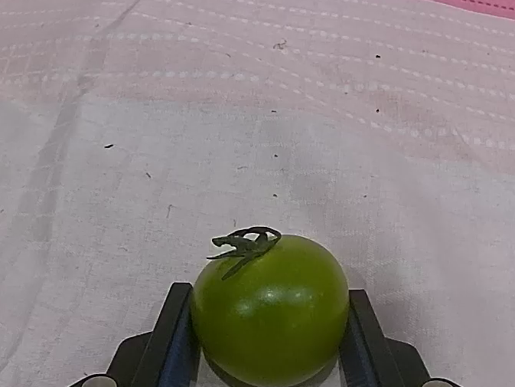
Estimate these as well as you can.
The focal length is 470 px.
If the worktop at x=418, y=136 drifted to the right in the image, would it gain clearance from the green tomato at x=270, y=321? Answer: Yes.
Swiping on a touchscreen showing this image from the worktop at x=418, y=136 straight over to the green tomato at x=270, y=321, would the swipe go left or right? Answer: Left.
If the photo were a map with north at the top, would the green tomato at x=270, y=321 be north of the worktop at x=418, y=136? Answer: No.
